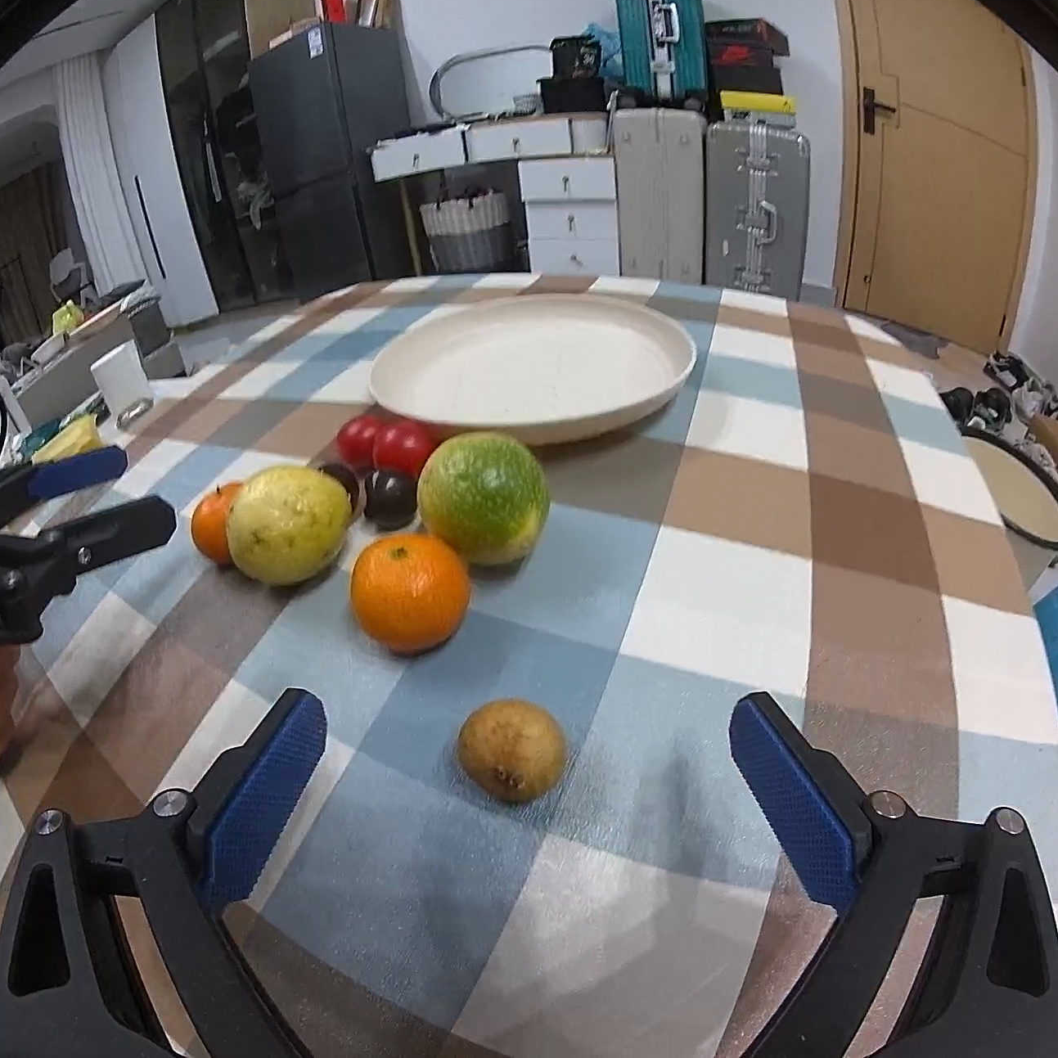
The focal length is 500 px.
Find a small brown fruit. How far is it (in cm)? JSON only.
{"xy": [510, 742], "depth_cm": 11.9}
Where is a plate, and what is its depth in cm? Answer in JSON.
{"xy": [546, 369], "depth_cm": 30.8}
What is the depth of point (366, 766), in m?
0.14
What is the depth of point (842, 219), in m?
1.39
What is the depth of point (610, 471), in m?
0.23
